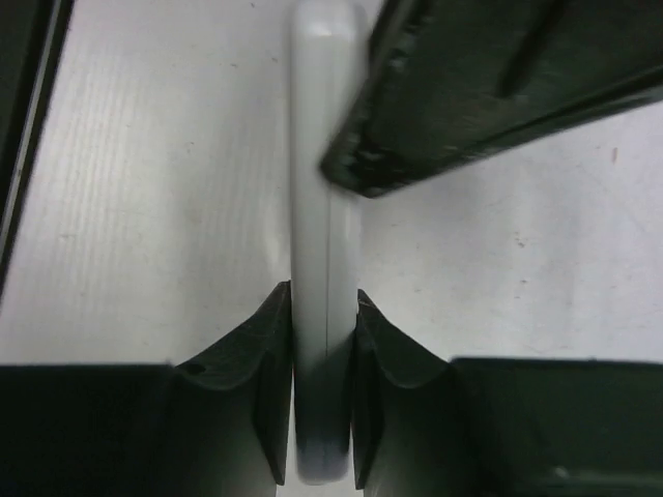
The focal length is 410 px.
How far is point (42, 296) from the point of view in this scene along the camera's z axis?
0.169 meters

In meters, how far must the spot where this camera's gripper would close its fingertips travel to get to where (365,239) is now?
0.080

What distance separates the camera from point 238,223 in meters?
0.199

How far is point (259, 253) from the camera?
0.662 feet

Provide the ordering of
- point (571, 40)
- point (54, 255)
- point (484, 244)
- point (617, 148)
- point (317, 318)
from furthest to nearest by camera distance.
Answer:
1. point (617, 148)
2. point (484, 244)
3. point (54, 255)
4. point (317, 318)
5. point (571, 40)

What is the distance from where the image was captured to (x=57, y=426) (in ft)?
0.101

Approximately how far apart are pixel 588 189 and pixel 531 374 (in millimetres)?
305

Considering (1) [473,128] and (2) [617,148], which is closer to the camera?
(1) [473,128]

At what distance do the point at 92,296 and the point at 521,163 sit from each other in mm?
256

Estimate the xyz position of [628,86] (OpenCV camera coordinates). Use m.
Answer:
(0.053, -0.029, 0.071)

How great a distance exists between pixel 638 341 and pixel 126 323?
34.1 cm

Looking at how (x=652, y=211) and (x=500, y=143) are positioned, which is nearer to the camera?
(x=500, y=143)

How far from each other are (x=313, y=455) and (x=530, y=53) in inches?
4.39

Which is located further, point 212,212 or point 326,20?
point 212,212

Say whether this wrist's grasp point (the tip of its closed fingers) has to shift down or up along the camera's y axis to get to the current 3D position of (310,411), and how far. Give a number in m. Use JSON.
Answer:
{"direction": "down", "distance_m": 0.027}

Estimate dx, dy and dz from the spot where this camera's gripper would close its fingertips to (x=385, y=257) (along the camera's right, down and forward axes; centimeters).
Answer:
(3.4, -1.3, 7.7)

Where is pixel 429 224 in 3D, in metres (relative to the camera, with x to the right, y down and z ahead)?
(0.058, -0.013, 0.237)

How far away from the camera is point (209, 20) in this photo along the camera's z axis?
197 mm

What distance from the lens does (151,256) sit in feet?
0.604

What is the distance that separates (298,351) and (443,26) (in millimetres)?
82

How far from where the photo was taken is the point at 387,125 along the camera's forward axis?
76mm

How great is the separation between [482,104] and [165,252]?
15.5 centimetres

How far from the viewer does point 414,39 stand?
6.9 centimetres

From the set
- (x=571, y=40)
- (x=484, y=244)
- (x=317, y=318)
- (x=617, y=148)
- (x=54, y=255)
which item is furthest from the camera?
(x=617, y=148)

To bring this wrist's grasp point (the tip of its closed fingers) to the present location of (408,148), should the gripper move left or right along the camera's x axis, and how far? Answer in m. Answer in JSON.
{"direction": "right", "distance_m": 0.018}

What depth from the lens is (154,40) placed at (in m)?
0.188

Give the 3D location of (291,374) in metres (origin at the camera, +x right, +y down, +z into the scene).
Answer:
(-0.012, 0.040, 0.130)
